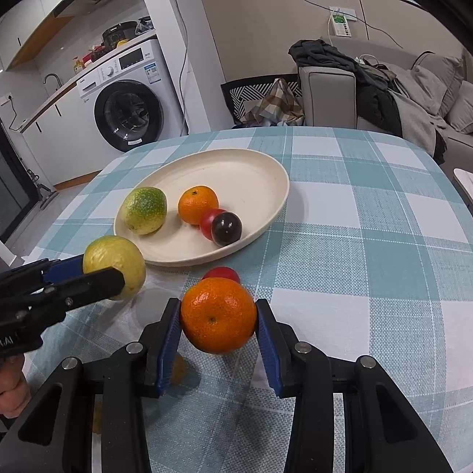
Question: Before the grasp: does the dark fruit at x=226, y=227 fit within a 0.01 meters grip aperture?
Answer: no

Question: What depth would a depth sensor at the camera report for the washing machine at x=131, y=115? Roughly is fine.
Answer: The washing machine at x=131, y=115 sits about 1.18 meters away.

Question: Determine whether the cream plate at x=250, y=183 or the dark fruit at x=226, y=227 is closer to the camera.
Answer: Pretty sure it's the dark fruit.

